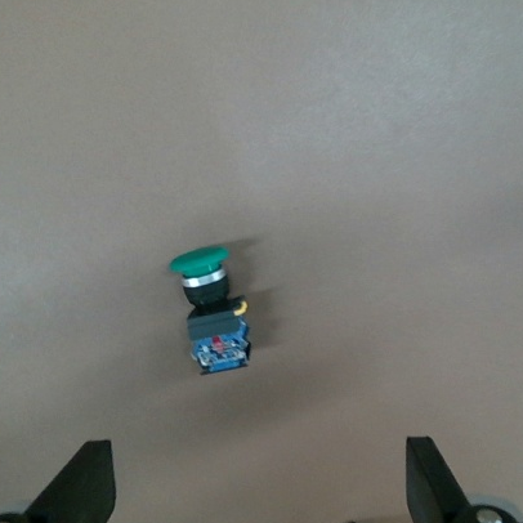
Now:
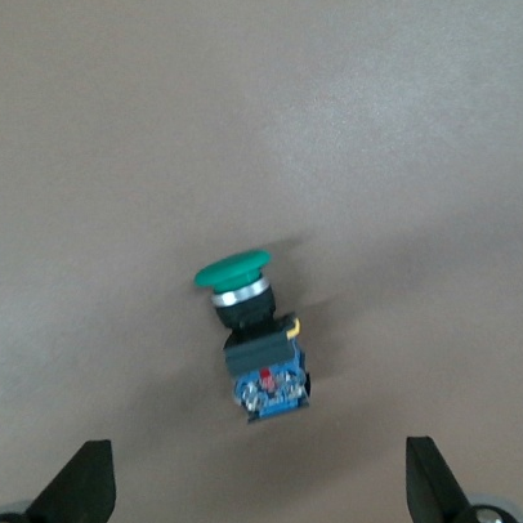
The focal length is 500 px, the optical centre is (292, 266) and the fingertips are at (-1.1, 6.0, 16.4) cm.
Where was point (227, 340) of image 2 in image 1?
[191, 312]
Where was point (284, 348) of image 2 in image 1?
[232, 322]
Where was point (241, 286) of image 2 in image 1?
[203, 274]
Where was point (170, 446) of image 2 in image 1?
[140, 388]
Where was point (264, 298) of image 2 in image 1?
[221, 284]
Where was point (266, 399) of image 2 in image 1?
[215, 359]
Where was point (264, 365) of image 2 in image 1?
[216, 334]
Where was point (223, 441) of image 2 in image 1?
[181, 386]
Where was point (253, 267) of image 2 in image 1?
[214, 261]
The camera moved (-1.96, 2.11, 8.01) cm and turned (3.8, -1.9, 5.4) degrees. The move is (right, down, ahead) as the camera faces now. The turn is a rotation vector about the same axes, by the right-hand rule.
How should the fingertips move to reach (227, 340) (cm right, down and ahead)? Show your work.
Match in image 1: (191, 312)
Lens distortion: small
With the camera's turn undone = (191, 312) rotated by (-3.8, 1.9, -5.4) degrees = (214, 354)
Parallax in y = 354 - 340 = 14 px
Pixels from centre = 354 - 266 = 88 px
Depth = (focal length · move down - pixels from centre · move ahead) / parallax = (500 · 2.11 - 88 · 8.01) / 14 = (1055 - 704.88) / 14 = 350.12 / 14 = 25.0 cm
Right of the camera = (x - centre x) · depth / focal length = (227 - 292) · 25.0 / 500 = -3.2 cm
Down from the camera = (y - centre y) · depth / focal length = (340 - 266) · 25.0 / 500 = 3.7 cm
From the fingertips = (right, down, depth) - fingertips = (-3.2, 3.7, 25.0) - (-1.1, 6.0, 16.4) = (-2.1, -2.3, 8.6) cm
Between the fingers? no
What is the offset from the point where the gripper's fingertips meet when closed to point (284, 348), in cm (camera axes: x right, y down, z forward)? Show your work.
Match in image 1: (232, 322)
Lens distortion: small
With the camera's turn undone = (232, 322) rotated by (-3.8, 1.9, -5.4) degrees = (255, 360)
Parallax in x = 255 - 284 = -29 px
Pixels from centre = 255 - 292 = -37 px
Depth = (focal length · move right - pixels from centre · move ahead) / parallax = (500 · (-1.96) - (-37) · 8.01) / (-29) = (-980 - (-296.37)) / (-29) = -683.63 / (-29) = 23.6 cm
Right of the camera = (x - centre x) · depth / focal length = (284 - 292) · 23.6 / 500 = -0.4 cm
Down from the camera = (y - centre y) · depth / focal length = (348 - 266) · 23.6 / 500 = 3.9 cm
From the fingertips = (right, down, depth) - fingertips = (-0.4, 3.9, 23.6) - (-1.1, 6.0, 16.4) = (0.7, -2.1, 7.2) cm
Between the fingers? no
